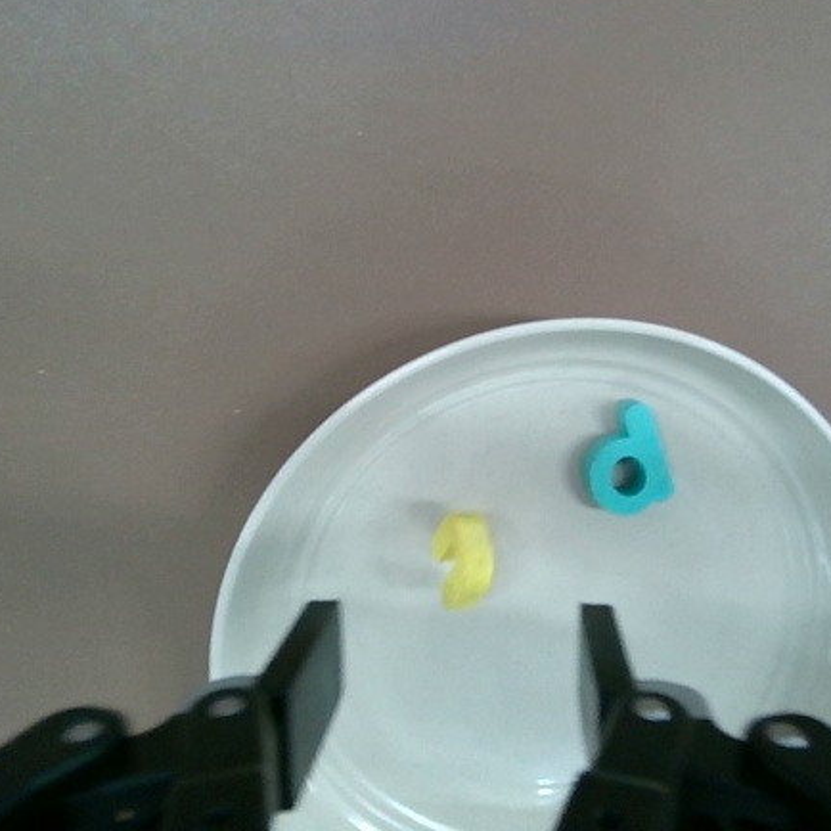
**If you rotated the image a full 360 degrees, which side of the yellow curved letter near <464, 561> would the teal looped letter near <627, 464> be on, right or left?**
Right

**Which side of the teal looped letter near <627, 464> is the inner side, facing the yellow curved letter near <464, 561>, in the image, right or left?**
Left

